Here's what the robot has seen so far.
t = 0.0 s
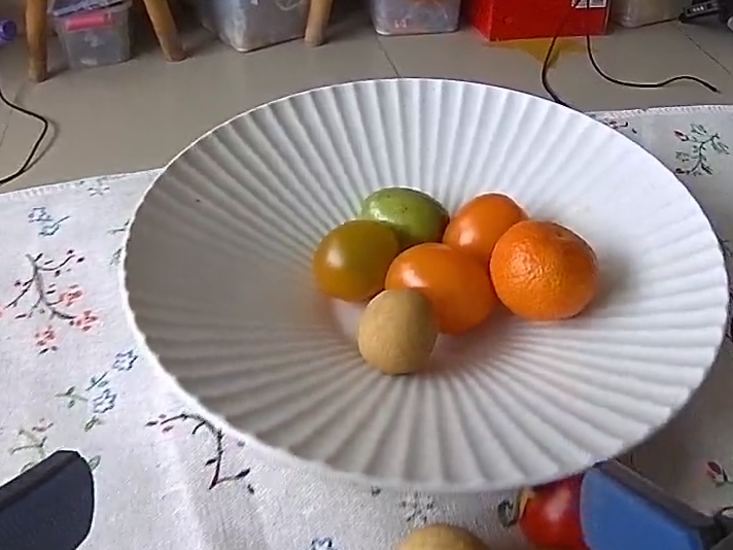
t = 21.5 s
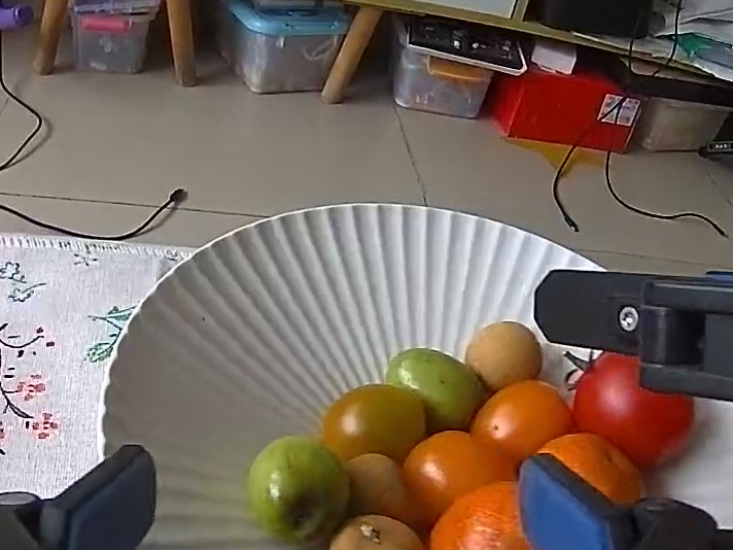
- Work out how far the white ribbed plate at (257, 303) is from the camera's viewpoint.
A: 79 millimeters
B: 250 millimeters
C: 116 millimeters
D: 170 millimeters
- B
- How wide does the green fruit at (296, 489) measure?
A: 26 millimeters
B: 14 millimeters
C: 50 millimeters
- A
